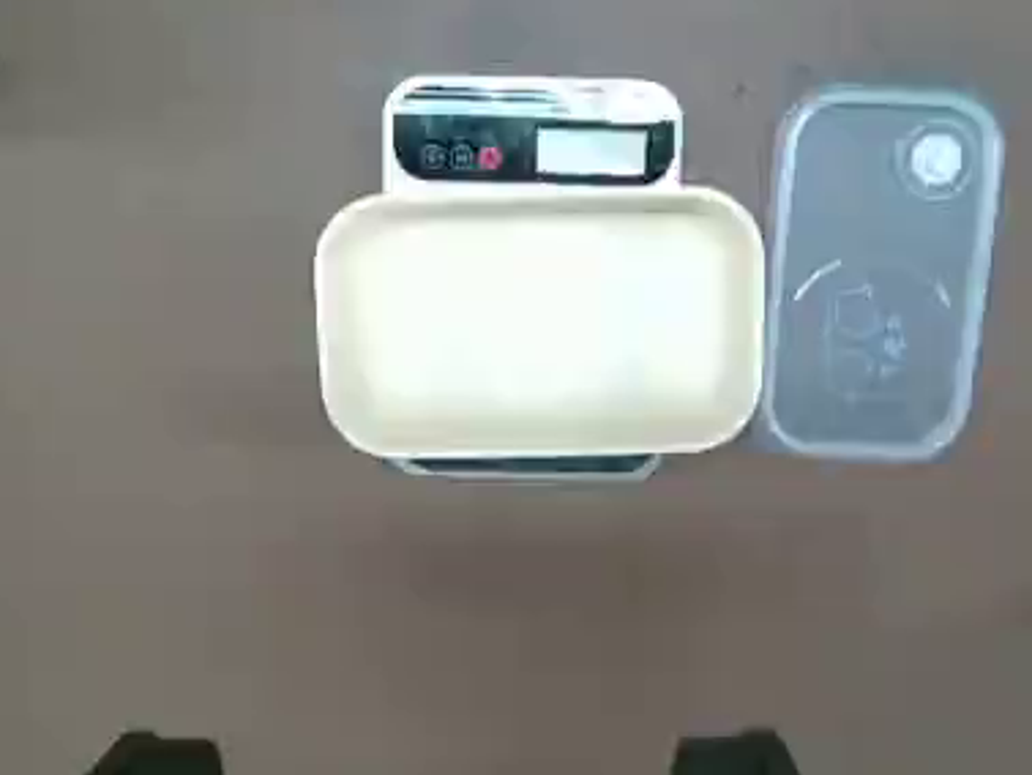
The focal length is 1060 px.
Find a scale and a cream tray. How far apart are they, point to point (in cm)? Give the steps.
Scale: pixel (536, 154), depth ≈ 52.7 cm
Cream tray: pixel (541, 312), depth ≈ 51.9 cm
Offset in the image plane ≈ 8.0 cm
Depth offset = 52.7 - 51.9 = 0.8 cm
Distance = sqrt(offset in the image plane^2 + depth offset^2) = sqrt(8.0^2 + 0.8^2) = 8.0 cm
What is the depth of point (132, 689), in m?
0.61
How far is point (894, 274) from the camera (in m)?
0.55
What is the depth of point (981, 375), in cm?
56.4
